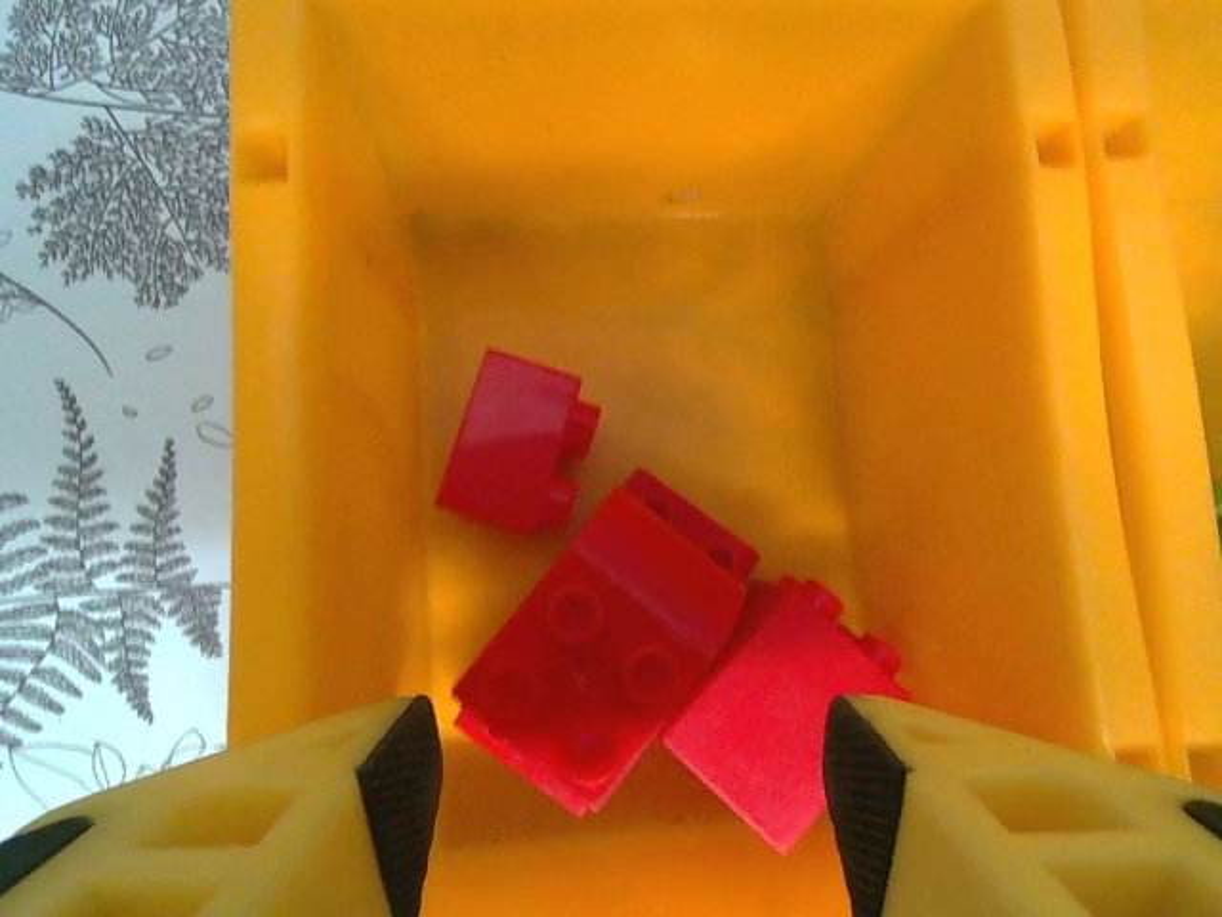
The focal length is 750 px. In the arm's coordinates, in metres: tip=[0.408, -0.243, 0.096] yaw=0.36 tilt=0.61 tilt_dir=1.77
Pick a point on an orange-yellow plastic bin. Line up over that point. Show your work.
Orange-yellow plastic bin: pixel (306, 480)
Spot straight below the gripper: (608, 689)
Error right in the image ≈ -0.041 m
Error up in the image ≈ 0.033 m
Image right, in the arm's axes = (cos(yaw), sin(yaw)) = (cos(0.36), sin(0.36)) = (0.936, 0.352)
Image up, in the arm's axes = (-sin(yaw), cos(yaw)) = (-0.352, 0.936)
Move = error right × image right + error up × image up = -0.041 × (0.936, 0.352) + 0.033 × (-0.352, 0.936) = (-0.050, 0.016) m
New position = tip + move = (0.408, -0.243) + (-0.050, 0.016) = (0.358, -0.227) m
Length of the move = √((-0.050)² + 0.016²) = 0.052 m
Lined up to begin with (within 0.02 m)? 0.052 ≥ 0.02, so no
